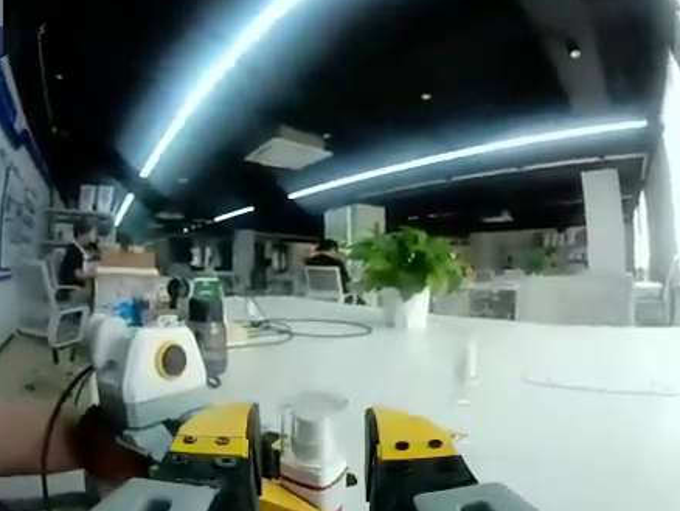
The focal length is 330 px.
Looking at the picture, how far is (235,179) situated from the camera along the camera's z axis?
16.272ft

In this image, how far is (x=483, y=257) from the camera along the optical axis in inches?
209.68

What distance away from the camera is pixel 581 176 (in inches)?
168.53

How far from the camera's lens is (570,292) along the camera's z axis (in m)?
1.00

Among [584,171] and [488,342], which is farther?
[584,171]

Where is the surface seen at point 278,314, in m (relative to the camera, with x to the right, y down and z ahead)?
(-0.240, 0.234, 1.275)

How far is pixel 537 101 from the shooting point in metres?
2.71

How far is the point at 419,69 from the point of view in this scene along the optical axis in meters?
2.57

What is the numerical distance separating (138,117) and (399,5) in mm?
3101

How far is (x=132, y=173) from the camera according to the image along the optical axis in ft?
14.91

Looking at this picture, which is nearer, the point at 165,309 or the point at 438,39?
the point at 165,309

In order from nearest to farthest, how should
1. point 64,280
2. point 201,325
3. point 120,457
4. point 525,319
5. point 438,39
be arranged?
point 120,457, point 201,325, point 525,319, point 438,39, point 64,280

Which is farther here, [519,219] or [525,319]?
[519,219]

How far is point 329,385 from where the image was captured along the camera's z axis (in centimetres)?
49.7

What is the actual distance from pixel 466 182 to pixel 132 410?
542.6 centimetres

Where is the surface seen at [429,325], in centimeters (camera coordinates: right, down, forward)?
(30.5, 23.7, 108.0)

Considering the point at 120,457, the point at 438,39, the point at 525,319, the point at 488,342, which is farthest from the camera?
the point at 438,39

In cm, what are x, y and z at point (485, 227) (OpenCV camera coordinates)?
(252.7, -47.7, 534.5)

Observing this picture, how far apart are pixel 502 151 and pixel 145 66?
14.196 ft

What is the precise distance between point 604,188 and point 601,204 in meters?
0.27

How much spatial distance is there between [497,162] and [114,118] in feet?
16.86

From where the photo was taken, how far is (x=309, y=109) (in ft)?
10.84

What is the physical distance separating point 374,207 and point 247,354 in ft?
18.20
